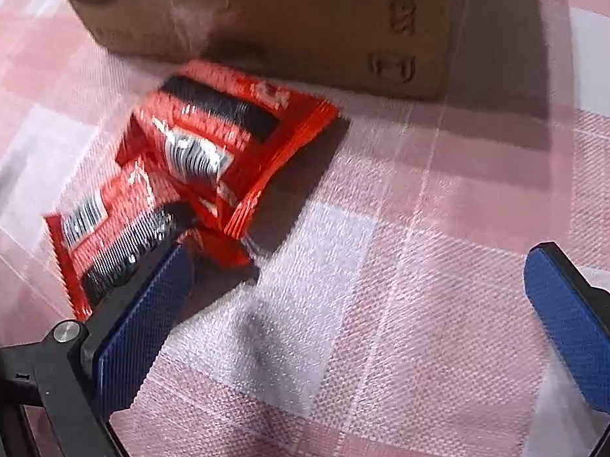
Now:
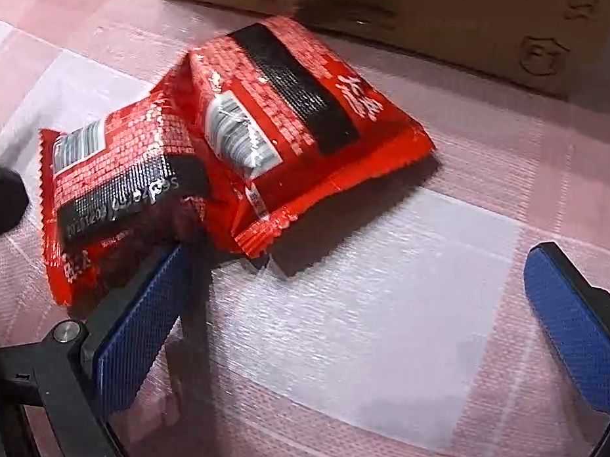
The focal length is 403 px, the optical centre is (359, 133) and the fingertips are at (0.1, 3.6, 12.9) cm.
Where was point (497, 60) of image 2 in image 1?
[358, 76]
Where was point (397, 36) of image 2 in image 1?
[274, 67]
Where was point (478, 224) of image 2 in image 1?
[344, 224]
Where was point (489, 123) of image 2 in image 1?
[356, 134]
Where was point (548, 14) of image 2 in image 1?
[378, 31]
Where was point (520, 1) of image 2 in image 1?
[352, 24]
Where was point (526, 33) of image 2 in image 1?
[368, 50]
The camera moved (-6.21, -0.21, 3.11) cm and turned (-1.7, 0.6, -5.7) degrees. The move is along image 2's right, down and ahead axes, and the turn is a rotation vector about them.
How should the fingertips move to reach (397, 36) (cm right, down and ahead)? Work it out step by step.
In image 1: (274, 67)
Lens distortion: small
With the camera's turn undone = (274, 67) rotated by (1.7, -0.6, 5.7) degrees = (277, 46)
Shift in x = 277 - 397 = -120 px
Pixels from centre = 277 - 359 = -82 px
Depth = (focal length * move right - pixels from centre * move ahead) / shift = (403 * (-6.21) - (-82) * 3.11) / (-120) = (-2502.63 - (-255.02)) / (-120) = -2247.61 / (-120) = 18.7 cm
Right of the camera = (x - centre x) * depth / focal length = (397 - 359) * 18.7 / 403 = 1.8 cm
Down from the camera = (y - centre y) * depth / focal length = (36 - 133) * 18.7 / 403 = -4.5 cm
Offset = (right, down, depth) - fingertips = (1.8, -4.5, 18.7) - (0.1, 3.6, 12.9) = (1.7, -8.1, 5.8) cm
If I closed now, would that point be between the fingertips? no
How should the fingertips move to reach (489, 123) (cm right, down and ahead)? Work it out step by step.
In image 1: (356, 134)
Lens distortion: small
With the camera's turn undone = (356, 134) rotated by (1.7, -0.6, 5.7) degrees = (352, 122)
Shift in x = 352 - 489 = -137 px
Pixels from centre = 352 - 359 = -7 px
Depth = (focal length * move right - pixels from centre * move ahead) / shift = (403 * (-6.21) - (-7) * 3.11) / (-137) = (-2502.63 - (-21.77)) / (-137) = -2480.86 / (-137) = 18.1 cm
Right of the camera: about 6.1 cm
Down from the camera: about -0.5 cm
Offset = (right, down, depth) - fingertips = (6.1, -0.5, 18.1) - (0.1, 3.6, 12.9) = (6.0, -4.1, 5.2) cm
If I closed now, would that point be between the fingertips? no
